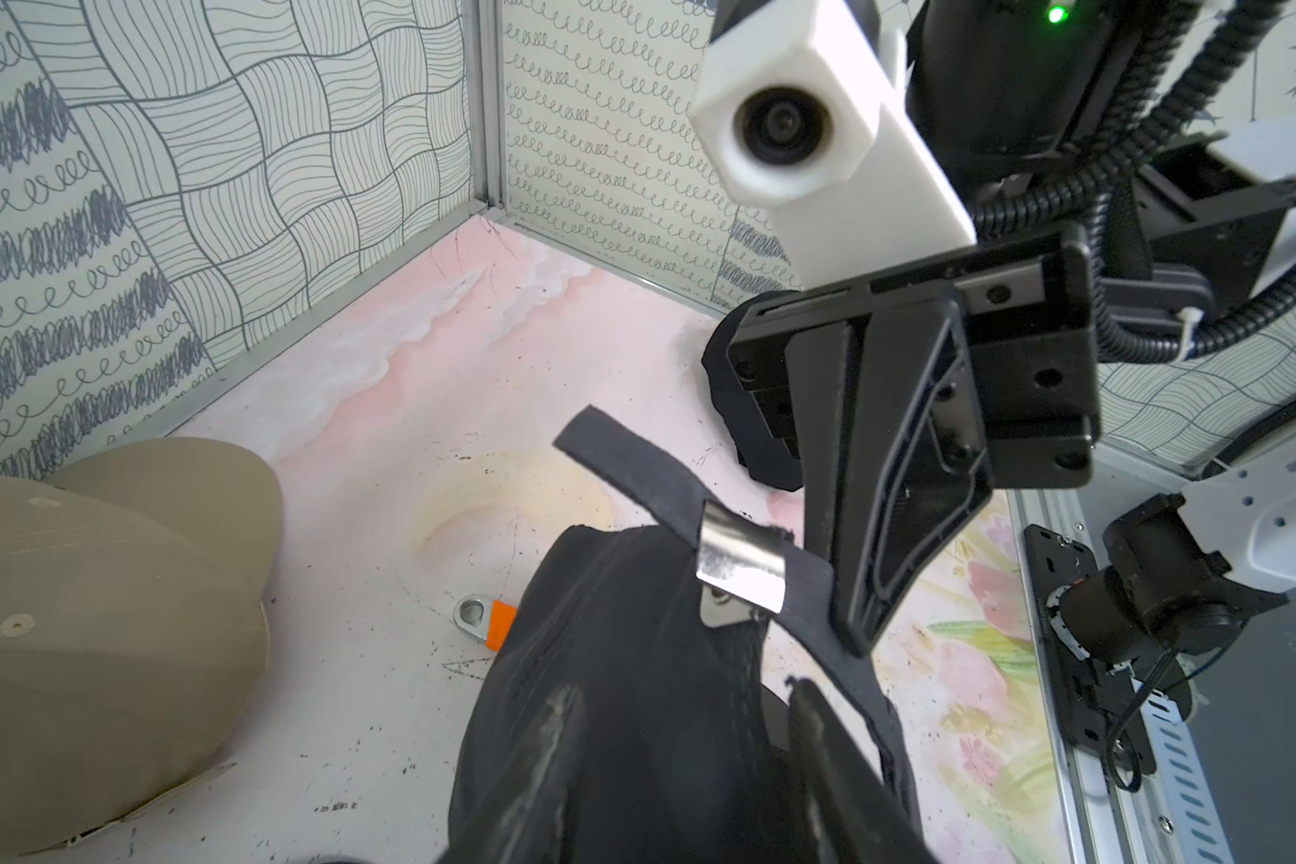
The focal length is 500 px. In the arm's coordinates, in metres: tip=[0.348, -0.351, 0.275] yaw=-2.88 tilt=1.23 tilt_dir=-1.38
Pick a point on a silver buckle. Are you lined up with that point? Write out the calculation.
Silver buckle: pixel (741, 564)
Where the gripper would land if lowered vertically: (594, 853)
Error right in the image ≈ 0.008 m
Error up in the image ≈ 0.021 m
Image right, in the arm's axes = (cos(yaw), sin(yaw)) = (cos(-2.88), sin(-2.88)) = (-0.966, -0.259)
Image up, in the arm's axes = (-sin(yaw), cos(yaw)) = (0.259, -0.966)
Move = error right × image right + error up × image up = 0.008 × (-0.966, -0.259) + 0.021 × (0.259, -0.966) = (-0.002, -0.022) m
New position = tip + move = (0.348, -0.351) + (-0.002, -0.022) = (0.346, -0.373) m
Length of the move = √((-0.002)² + (-0.022)²) = 0.022 m
Lined up (within 0.02 m)? 0.022 ≥ 0.02, so no
